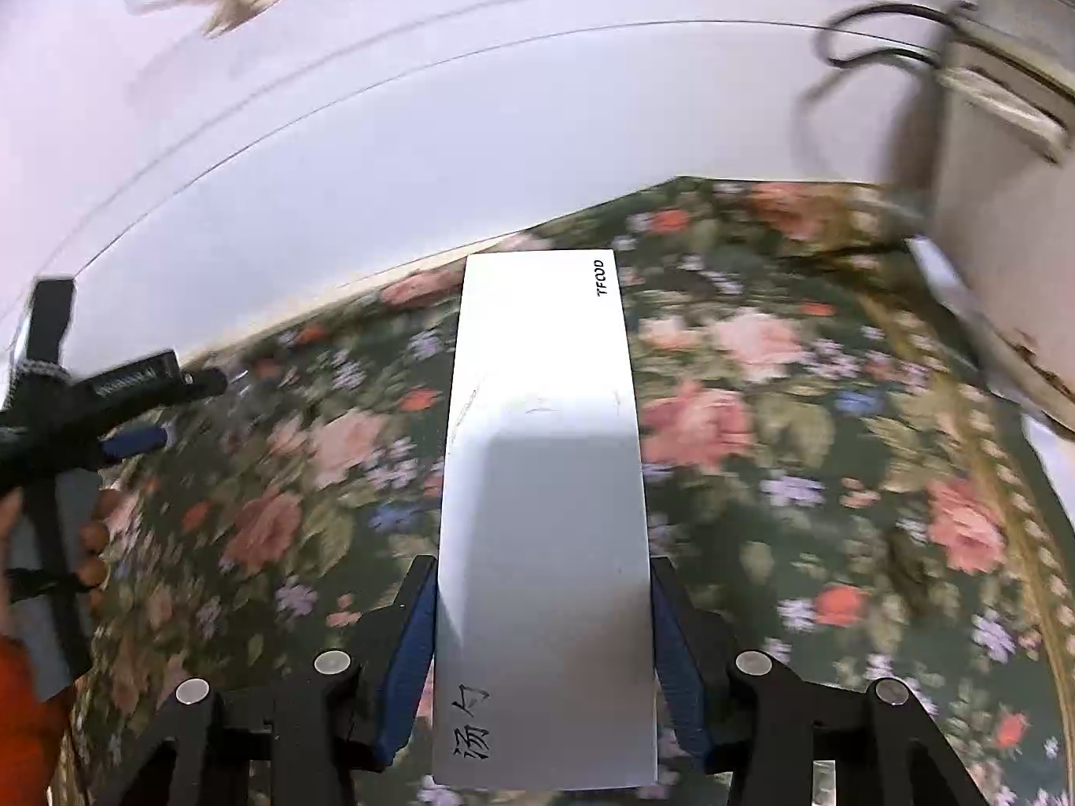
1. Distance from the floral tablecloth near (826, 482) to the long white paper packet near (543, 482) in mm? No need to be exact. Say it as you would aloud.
one hundred sixty-three millimetres
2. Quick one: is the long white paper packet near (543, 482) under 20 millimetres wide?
nope
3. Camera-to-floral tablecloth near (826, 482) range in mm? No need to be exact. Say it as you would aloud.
two hundred two millimetres
